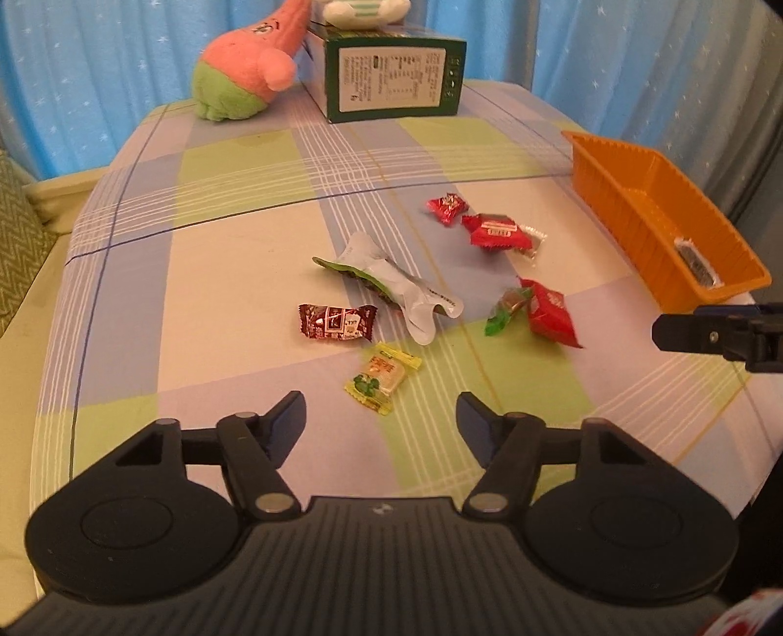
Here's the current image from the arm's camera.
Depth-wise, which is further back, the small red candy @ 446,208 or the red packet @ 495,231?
small red candy
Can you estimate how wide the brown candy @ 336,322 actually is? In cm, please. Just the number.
2.2
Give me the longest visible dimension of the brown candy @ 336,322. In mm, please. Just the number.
49
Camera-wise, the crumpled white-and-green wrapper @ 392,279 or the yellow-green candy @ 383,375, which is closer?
yellow-green candy
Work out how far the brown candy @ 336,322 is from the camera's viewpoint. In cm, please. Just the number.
23.7
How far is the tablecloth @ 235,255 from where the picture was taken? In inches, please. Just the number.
11.4
